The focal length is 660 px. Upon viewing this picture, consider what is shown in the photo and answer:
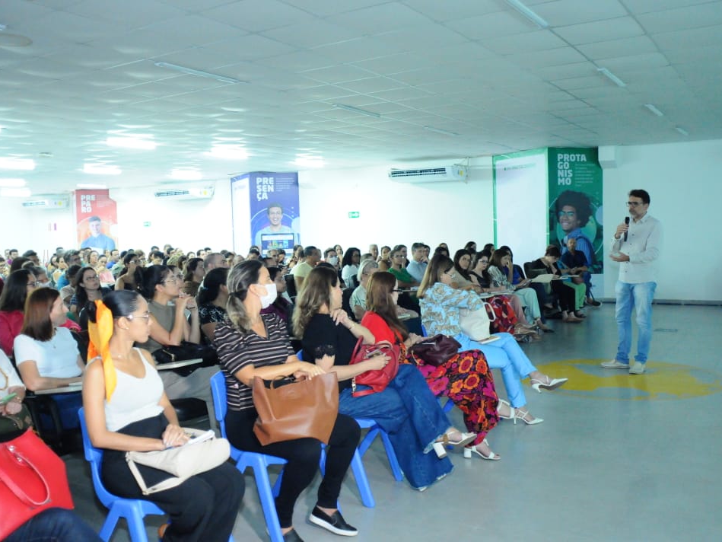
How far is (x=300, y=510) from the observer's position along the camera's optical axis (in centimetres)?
370

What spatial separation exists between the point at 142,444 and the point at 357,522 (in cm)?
134

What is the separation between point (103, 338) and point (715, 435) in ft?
13.7

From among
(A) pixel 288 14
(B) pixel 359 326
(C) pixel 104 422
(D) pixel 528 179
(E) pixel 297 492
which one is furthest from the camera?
(D) pixel 528 179

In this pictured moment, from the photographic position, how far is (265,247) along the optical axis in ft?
58.9

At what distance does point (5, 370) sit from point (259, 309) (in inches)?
55.0

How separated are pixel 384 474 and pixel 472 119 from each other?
6994mm

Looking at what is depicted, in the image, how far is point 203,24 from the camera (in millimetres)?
5266

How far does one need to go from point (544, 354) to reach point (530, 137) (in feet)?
18.0

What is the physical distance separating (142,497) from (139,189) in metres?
20.0

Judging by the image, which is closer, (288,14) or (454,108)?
(288,14)

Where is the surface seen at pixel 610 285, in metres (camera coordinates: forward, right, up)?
(13.93, 5.25, -0.31)

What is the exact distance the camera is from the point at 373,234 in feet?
55.8

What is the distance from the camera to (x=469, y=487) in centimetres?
395

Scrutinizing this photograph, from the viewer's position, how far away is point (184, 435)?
9.26 ft

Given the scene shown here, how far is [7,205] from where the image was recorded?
2365 cm

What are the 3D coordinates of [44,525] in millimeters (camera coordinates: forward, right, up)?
(2243, -1062, -854)

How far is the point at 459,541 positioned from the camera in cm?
324

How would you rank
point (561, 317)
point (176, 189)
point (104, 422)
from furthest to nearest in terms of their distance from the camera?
point (176, 189) > point (561, 317) > point (104, 422)

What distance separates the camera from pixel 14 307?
14.8 feet

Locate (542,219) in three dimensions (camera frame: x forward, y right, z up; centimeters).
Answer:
(1375, 377, 106)

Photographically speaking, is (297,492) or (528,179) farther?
(528,179)

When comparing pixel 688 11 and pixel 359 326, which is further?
pixel 688 11
